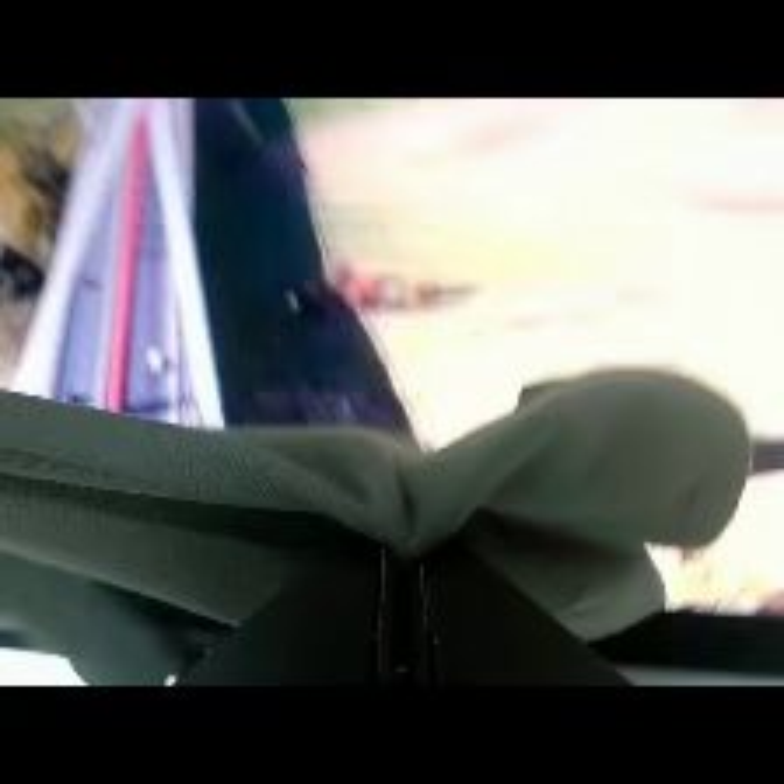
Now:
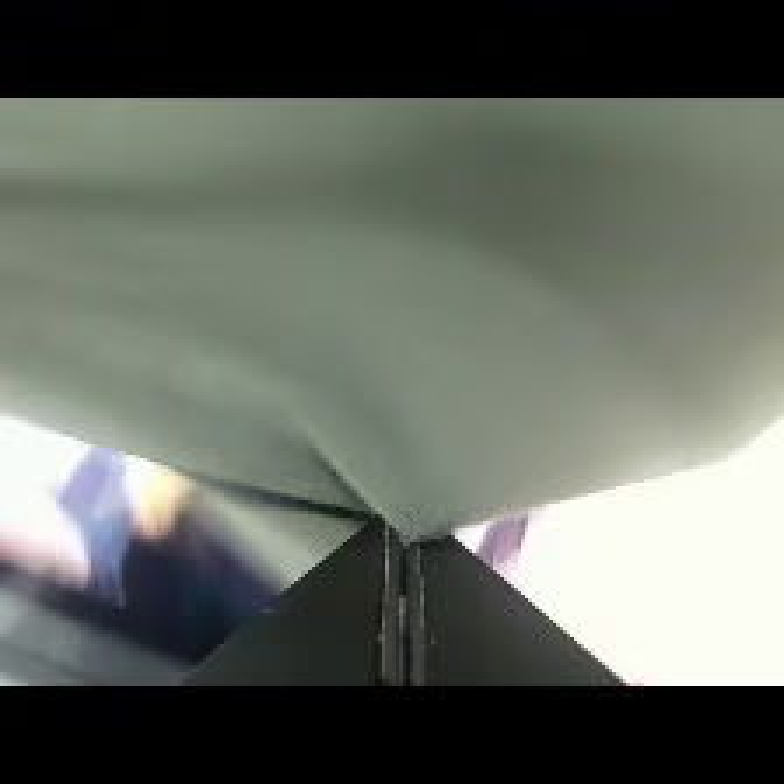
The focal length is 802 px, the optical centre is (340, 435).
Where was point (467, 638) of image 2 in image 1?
on the gripper
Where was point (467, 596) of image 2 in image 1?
on the gripper
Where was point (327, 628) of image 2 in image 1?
on the gripper
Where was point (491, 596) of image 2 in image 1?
on the gripper
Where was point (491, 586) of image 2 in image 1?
on the gripper
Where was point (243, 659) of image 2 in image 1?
on the gripper
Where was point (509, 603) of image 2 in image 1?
on the gripper
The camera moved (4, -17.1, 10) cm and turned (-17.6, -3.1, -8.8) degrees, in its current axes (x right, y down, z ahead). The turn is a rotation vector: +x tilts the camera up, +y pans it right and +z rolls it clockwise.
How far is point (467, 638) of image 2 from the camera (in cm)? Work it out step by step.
Match in image 1: it moves with the camera, so can't triangulate
Estimated depth ≈ 11.5 cm
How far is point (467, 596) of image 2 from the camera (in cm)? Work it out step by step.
Match in image 1: it moves with the camera, so can't triangulate
Estimated depth ≈ 13.0 cm
